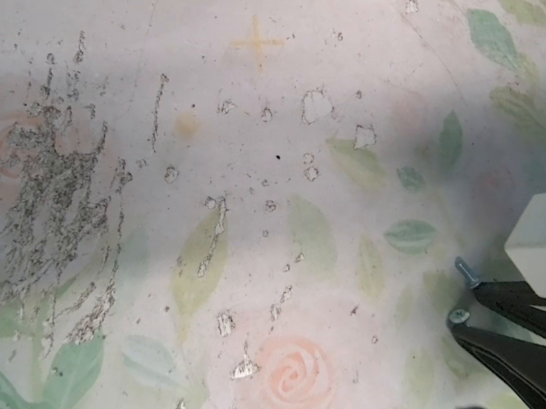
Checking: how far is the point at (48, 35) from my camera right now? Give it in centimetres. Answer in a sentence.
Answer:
The z-distance from the camera to the point at (48, 35) is 21.6 cm.
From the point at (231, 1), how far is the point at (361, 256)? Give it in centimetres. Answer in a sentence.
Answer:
The straight-line distance between the point at (231, 1) and the point at (361, 256) is 15.8 cm.
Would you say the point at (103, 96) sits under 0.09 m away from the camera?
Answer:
No
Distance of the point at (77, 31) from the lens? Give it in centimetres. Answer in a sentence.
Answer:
The distance between the lens and the point at (77, 31) is 22.1 cm.
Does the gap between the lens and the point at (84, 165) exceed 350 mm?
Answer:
No
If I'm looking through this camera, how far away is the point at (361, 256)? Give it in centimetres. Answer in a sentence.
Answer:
Relative to the camera, the point at (361, 256) sits at a depth of 27.3 cm.
